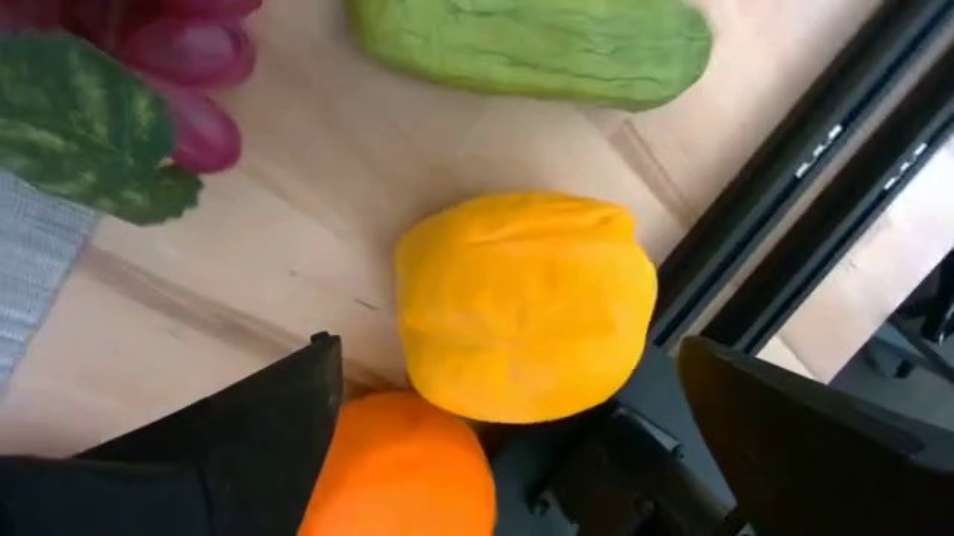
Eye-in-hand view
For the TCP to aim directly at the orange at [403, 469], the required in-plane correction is 3.4 cm to the left and 6.2 cm down.
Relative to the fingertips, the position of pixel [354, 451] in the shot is lower.
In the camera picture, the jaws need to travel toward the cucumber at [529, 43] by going up.
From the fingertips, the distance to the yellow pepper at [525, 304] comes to 3.4 cm.
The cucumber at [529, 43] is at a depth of 13.4 cm.
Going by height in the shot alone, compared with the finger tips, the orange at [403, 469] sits lower.
